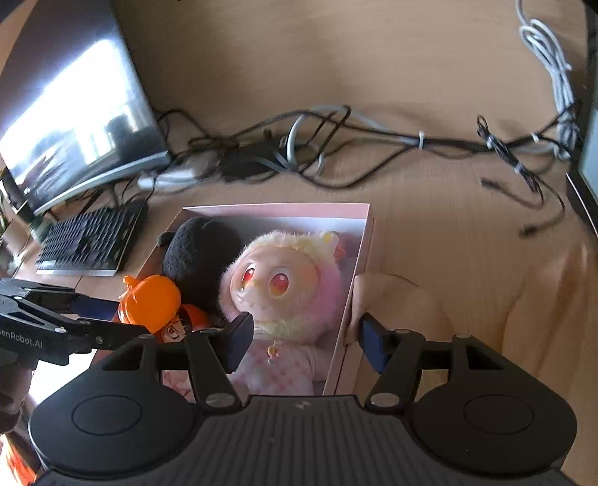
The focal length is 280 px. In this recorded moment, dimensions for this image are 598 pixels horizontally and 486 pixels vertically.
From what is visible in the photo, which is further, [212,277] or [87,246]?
[87,246]

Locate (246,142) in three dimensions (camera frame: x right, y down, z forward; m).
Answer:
(-0.092, -0.177, 0.416)

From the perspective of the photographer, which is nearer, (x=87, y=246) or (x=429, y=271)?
(x=429, y=271)

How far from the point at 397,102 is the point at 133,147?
361 mm

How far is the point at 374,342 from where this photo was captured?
0.101 metres

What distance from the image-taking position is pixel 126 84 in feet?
0.808

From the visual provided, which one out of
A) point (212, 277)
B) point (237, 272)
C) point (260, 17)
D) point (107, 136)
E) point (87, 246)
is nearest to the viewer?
point (237, 272)

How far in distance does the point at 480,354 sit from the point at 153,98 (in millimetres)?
558

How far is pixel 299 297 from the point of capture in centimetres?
17.7

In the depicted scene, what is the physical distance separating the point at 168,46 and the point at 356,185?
368 mm

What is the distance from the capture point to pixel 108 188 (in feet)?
1.664

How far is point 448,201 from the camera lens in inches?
10.46

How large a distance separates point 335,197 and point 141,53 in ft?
1.363

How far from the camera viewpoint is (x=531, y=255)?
0.640ft

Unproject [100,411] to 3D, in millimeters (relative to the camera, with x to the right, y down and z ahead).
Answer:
(-46, 36, 43)

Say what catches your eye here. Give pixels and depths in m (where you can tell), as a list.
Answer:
- black keyboard (89,239): 0.382 m
- box wall (358,269)
- pink doll (284,283): 0.178 m

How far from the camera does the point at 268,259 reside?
0.184m

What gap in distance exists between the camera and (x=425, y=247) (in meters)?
0.239
